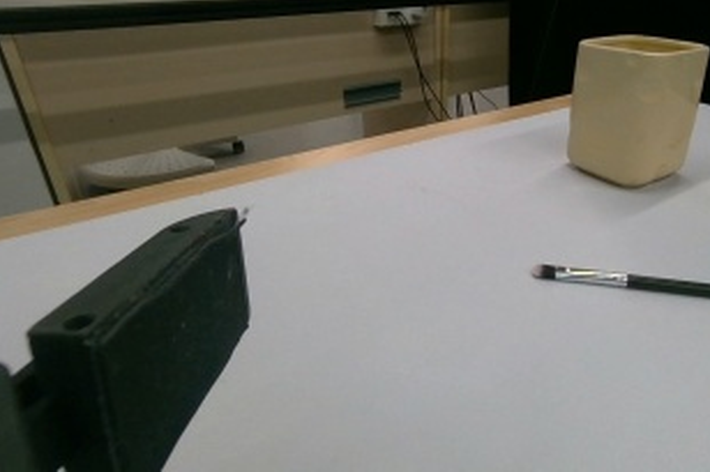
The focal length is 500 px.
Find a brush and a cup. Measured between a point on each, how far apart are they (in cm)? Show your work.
Brush: at (621, 279), depth: about 29.6 cm
Cup: at (637, 107), depth: about 38.2 cm
Offset in the image plane: about 12.6 cm
Depth offset = 38.2 - 29.6 = 8.6 cm
Distance = sqrt(offset in the image plane^2 + depth offset^2) = sqrt(12.6^2 + 8.6^2) = 15.3 cm
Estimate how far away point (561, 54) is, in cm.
141.3
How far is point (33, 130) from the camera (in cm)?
115.4
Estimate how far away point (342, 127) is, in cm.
232.9
